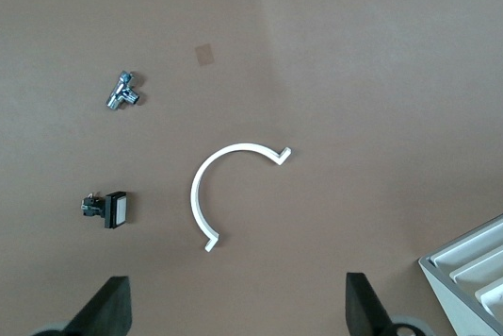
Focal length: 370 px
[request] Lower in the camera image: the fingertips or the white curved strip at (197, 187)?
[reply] the fingertips
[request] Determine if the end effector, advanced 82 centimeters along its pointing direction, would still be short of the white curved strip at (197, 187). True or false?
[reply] false
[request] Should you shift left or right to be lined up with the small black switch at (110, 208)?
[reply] left
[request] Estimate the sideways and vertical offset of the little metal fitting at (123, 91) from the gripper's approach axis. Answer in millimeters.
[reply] 195 left, then 107 up
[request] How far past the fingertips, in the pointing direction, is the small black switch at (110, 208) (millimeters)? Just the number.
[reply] 363
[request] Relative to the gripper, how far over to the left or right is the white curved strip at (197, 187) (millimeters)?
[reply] 90 left
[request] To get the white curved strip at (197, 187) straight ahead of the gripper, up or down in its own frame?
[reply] down
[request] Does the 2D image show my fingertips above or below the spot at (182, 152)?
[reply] below
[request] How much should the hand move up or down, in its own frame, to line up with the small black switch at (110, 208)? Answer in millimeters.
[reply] 64 down
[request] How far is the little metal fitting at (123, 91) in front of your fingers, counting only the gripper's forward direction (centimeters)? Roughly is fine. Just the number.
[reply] 38
